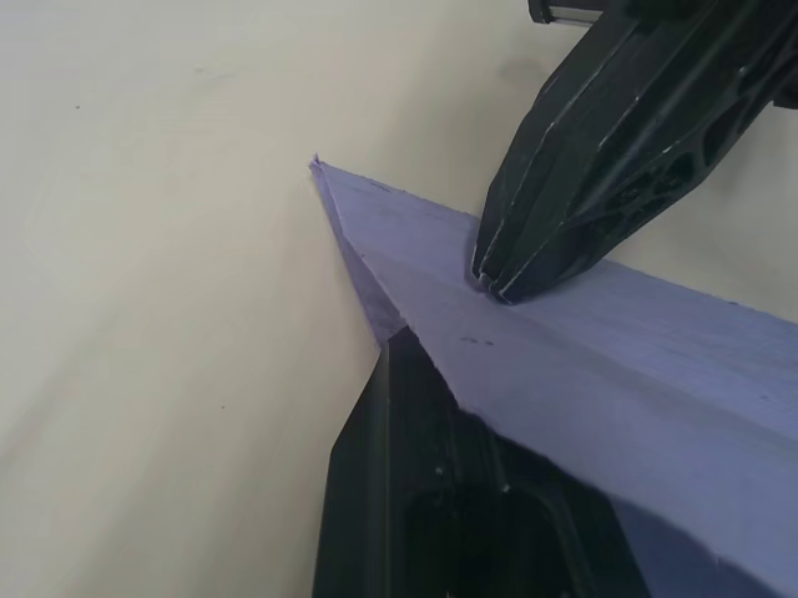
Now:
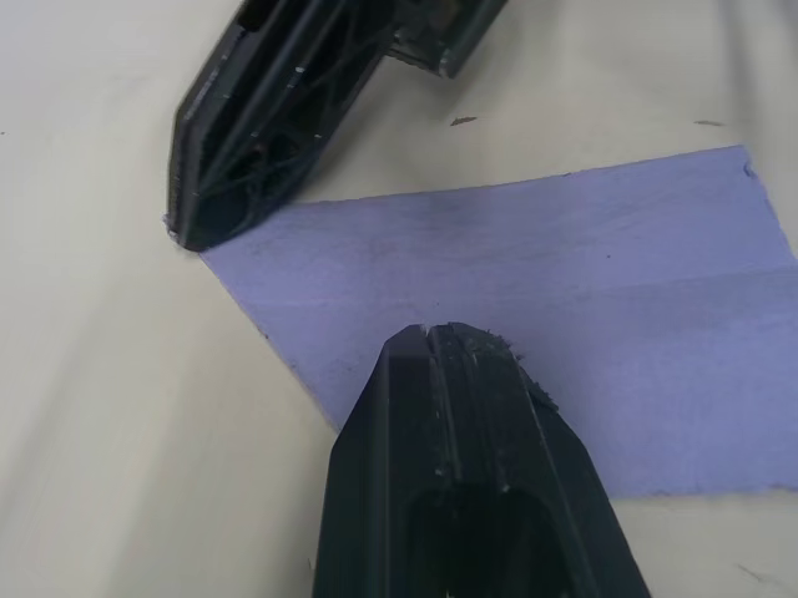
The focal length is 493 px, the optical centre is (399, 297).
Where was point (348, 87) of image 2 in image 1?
moved
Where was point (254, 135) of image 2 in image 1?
moved
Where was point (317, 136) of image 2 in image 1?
moved
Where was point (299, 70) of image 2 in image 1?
moved
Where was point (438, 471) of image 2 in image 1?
on the gripper
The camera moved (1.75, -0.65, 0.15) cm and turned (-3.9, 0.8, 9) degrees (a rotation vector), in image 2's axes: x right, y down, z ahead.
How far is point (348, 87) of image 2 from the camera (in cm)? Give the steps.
In image 1: it moved, so can't triangulate
Depth ≈ 10.6 cm
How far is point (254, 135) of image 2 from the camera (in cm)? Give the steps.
In image 1: it moved, so can't triangulate
Depth ≈ 10.2 cm
